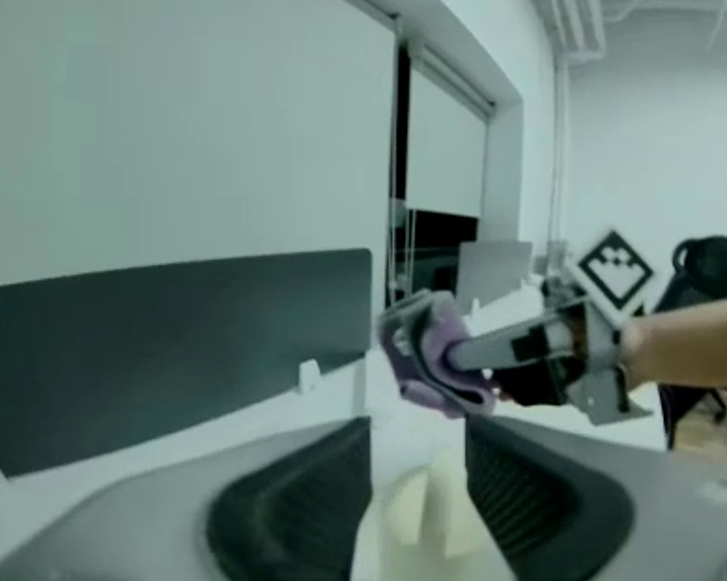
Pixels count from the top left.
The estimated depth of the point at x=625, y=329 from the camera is 6.3 inches.
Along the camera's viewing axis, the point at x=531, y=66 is 48.3 inches out.
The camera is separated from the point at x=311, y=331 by 19.9 inches.
